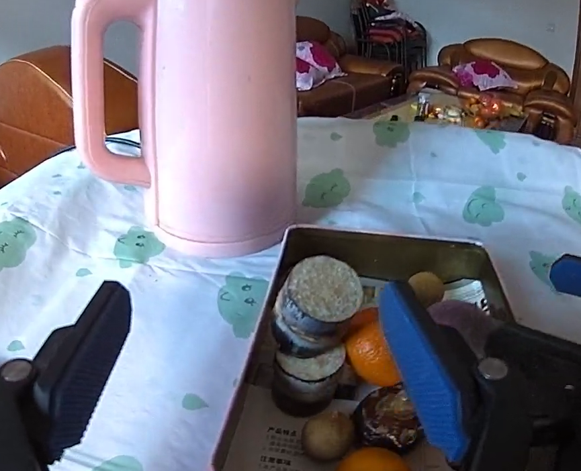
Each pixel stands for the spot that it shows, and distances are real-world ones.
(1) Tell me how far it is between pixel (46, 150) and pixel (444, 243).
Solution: 136.8 centimetres or so.
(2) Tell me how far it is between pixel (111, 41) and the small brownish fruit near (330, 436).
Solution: 265.6 centimetres or so.
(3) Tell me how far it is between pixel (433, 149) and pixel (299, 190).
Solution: 16.7 centimetres or so.
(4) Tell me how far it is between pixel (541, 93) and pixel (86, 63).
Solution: 376.6 centimetres or so.
